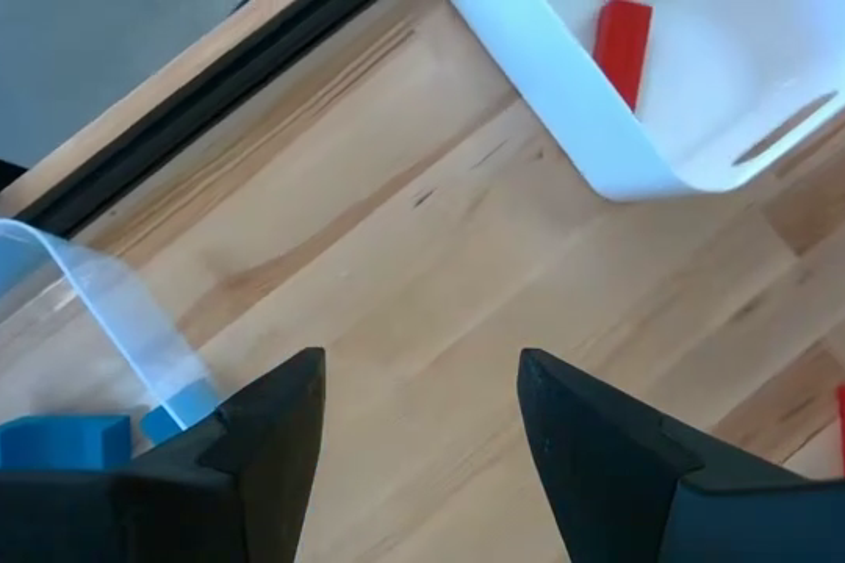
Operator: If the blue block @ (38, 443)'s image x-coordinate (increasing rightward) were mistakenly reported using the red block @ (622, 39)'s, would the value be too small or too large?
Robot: too large
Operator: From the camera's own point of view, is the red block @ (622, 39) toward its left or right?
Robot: right
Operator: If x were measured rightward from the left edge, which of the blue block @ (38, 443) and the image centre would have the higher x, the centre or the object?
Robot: the centre
